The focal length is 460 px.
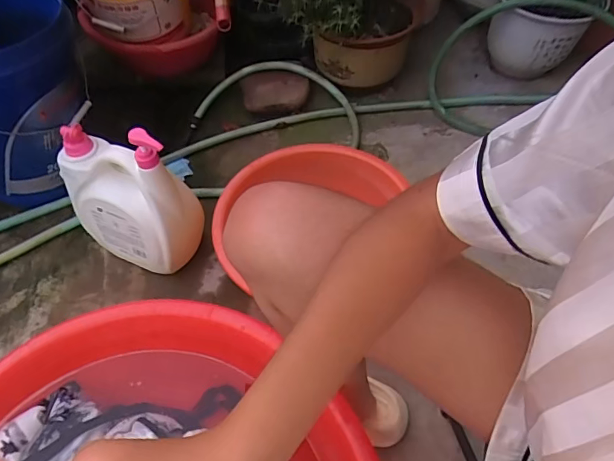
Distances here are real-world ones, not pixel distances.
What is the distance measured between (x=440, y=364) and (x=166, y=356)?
432mm

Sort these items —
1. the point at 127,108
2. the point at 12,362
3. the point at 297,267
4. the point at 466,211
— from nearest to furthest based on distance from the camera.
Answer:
1. the point at 466,211
2. the point at 297,267
3. the point at 12,362
4. the point at 127,108

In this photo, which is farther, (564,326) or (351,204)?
(351,204)

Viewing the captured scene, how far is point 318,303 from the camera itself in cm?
28.3

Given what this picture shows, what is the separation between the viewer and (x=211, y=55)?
3.598ft

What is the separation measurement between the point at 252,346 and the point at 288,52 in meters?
0.845

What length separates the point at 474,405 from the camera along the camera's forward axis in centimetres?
43.0

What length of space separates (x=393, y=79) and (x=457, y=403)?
35.45 inches

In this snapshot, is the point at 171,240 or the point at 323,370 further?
the point at 171,240

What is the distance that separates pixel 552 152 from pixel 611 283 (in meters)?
0.080

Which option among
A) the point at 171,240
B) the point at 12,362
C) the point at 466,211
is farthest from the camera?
the point at 171,240

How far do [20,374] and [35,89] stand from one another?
0.545 m

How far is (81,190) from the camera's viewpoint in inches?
30.84

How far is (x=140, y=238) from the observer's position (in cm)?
80.3

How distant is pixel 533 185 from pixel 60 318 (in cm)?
83.6

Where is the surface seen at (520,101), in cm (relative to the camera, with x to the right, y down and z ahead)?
(50.9, -31.1, 115.1)

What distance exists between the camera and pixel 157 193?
0.739 metres

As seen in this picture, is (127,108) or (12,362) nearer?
(12,362)

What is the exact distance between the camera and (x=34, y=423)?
1.946ft

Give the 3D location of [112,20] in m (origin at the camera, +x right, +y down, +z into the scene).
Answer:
(-0.449, -0.483, 1.022)

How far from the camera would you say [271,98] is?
1118mm

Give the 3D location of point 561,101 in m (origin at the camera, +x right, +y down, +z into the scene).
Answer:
(0.141, -0.072, 0.268)

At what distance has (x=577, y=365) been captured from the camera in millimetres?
293
